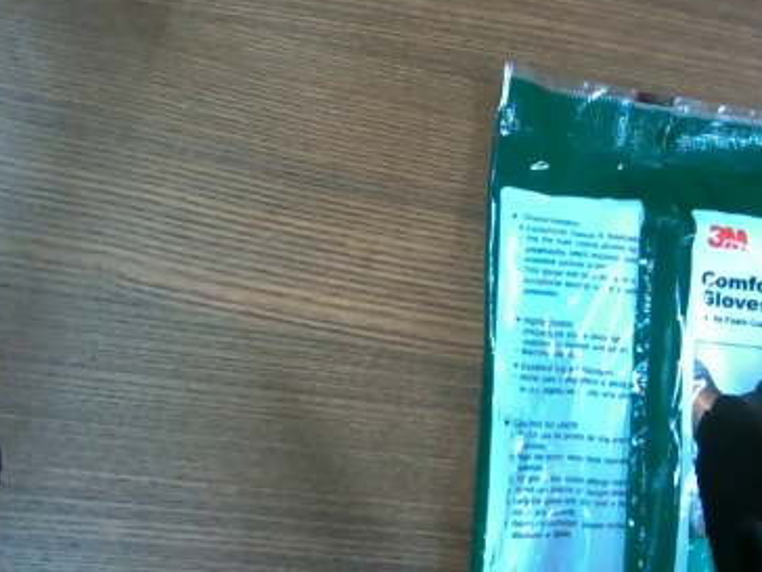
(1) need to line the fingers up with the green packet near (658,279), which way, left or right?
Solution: right
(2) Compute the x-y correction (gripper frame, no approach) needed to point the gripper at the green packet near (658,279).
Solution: right: 10.7 centimetres; down: 5.8 centimetres
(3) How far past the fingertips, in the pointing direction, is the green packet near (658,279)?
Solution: 12.9 centimetres
